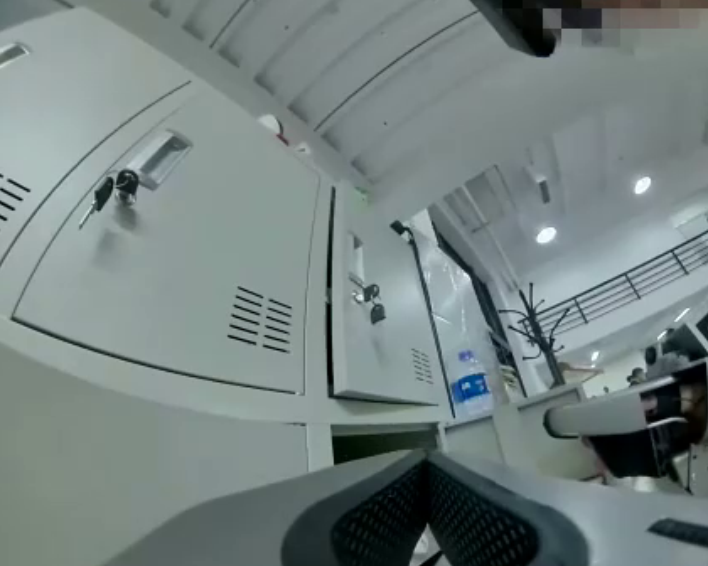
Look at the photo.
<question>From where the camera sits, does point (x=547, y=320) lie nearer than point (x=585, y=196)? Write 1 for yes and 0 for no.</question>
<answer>0</answer>
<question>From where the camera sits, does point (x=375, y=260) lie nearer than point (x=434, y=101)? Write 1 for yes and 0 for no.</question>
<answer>1</answer>
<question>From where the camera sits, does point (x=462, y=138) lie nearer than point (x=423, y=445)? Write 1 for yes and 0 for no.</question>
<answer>0</answer>
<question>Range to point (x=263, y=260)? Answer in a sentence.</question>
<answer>The distance from the camera to point (x=263, y=260) comes out to 0.31 metres.</answer>
